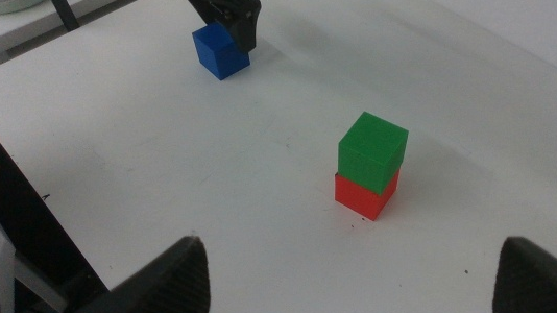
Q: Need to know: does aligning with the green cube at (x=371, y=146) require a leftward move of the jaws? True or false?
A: False
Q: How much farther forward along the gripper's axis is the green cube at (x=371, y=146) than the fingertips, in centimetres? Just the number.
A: 31.4
